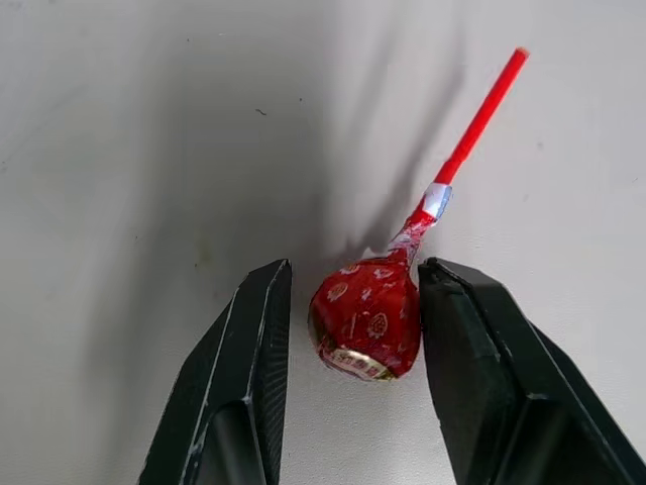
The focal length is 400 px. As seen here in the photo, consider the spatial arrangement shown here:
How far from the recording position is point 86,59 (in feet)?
0.347

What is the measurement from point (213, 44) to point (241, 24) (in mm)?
10

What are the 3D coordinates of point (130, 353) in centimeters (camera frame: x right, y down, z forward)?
(-4.5, 2.7, 9.5)

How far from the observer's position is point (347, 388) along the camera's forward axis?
0.097m

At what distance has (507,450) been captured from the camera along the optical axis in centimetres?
6.0

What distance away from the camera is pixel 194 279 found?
0.100 m

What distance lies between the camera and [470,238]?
0.357 ft

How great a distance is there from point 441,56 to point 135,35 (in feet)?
0.287

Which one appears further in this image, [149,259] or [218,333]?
[149,259]

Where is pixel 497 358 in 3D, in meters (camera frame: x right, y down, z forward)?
(0.028, 0.018, 0.062)

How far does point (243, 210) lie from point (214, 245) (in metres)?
0.012

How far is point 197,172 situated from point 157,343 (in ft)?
0.146

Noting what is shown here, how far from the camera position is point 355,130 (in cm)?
11.2

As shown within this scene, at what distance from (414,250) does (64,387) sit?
8.8 centimetres

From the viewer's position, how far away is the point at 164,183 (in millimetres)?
104

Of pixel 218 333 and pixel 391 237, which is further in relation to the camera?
pixel 391 237

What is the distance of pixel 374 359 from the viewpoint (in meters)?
0.084

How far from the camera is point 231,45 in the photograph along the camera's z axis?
11.1cm

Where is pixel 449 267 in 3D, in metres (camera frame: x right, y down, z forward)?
(0.030, 0.006, 0.089)

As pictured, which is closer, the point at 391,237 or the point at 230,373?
the point at 230,373

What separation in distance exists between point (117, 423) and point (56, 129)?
75mm
